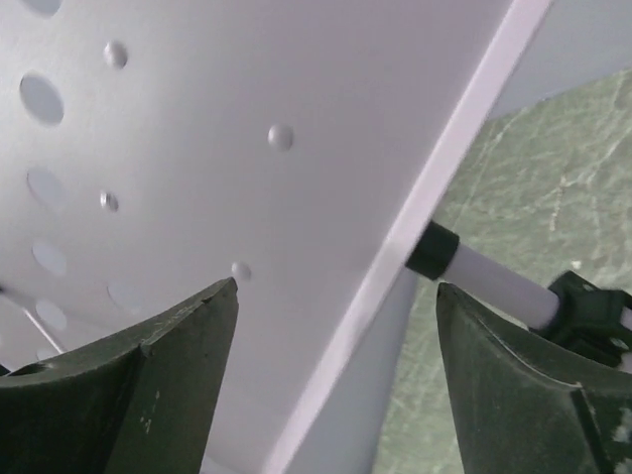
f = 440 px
<question>The spot at pixel (596,147) — depth, in inches?</question>
<answer>21.5</answer>
<question>Depth check: which is nearer the camera, the spot at pixel (616,23) or the spot at pixel (288,72)?</question>
<answer>spot at pixel (288,72)</answer>
<question>For this image, is the spot at pixel (531,425) less than 4 inches away from the camera?</question>
<answer>Yes.</answer>
<question>Distance of the spot at pixel (399,206) from the lens, in inches?</question>
<answer>6.2</answer>
